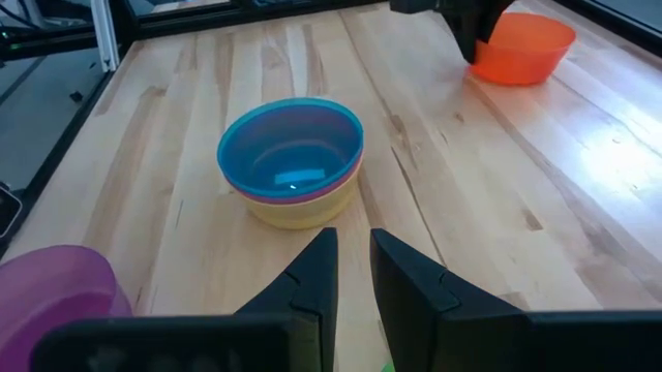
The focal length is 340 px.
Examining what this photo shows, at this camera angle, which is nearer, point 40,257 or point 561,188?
point 40,257

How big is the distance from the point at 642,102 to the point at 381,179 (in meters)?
0.301

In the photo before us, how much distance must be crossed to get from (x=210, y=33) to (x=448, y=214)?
0.524 meters

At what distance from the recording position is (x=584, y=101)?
36.5 centimetres

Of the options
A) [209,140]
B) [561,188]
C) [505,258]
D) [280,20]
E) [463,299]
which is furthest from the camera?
[280,20]

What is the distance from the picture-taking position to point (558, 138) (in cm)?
32.9

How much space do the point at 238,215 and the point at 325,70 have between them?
0.845 ft

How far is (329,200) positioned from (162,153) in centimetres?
22.2

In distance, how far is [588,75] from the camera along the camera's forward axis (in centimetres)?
40.0

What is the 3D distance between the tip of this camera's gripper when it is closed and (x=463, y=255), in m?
0.170

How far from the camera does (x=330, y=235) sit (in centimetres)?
9.8

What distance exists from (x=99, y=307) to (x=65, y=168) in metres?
0.198

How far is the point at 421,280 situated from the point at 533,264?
215mm

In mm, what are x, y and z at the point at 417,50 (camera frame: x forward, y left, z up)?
(481, -122, 196)

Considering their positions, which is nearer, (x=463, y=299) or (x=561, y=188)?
(x=463, y=299)

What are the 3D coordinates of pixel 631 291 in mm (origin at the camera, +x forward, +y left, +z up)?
(223, -201, -70)

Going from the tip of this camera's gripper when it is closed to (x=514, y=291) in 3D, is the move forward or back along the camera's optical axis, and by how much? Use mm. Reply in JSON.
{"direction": "forward", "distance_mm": 120}

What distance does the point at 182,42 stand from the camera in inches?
22.38

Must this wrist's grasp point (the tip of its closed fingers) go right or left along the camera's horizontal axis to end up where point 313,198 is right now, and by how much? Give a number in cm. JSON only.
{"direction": "left", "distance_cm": 2.3}

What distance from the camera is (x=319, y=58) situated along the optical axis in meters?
0.489

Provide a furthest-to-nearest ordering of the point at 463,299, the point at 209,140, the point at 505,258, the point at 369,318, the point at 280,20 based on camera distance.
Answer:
the point at 280,20
the point at 209,140
the point at 505,258
the point at 369,318
the point at 463,299

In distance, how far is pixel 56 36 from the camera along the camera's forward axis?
60.1 cm

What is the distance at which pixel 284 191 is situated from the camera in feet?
0.756

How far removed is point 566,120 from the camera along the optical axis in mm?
346

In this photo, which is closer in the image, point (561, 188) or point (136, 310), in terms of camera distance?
point (136, 310)

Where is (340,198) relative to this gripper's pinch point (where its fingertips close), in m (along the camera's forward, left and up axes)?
(0.151, 0.004, 0.009)

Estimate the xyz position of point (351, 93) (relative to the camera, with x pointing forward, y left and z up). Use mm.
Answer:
(416, -24, 115)
